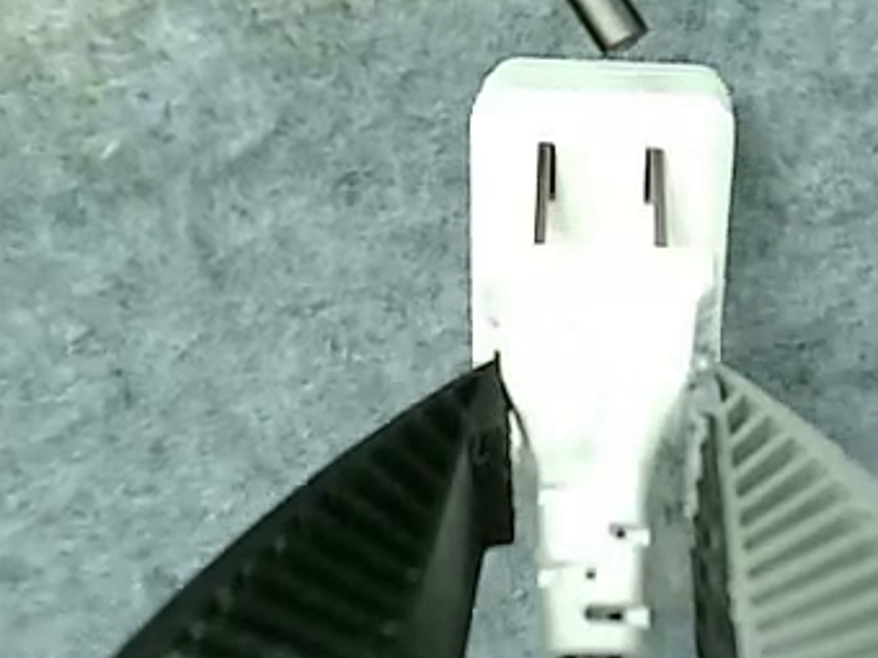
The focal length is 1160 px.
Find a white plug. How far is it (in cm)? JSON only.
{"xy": [602, 241], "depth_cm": 13.5}
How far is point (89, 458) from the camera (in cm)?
16.8
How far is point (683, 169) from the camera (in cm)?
13.2
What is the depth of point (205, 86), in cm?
14.8
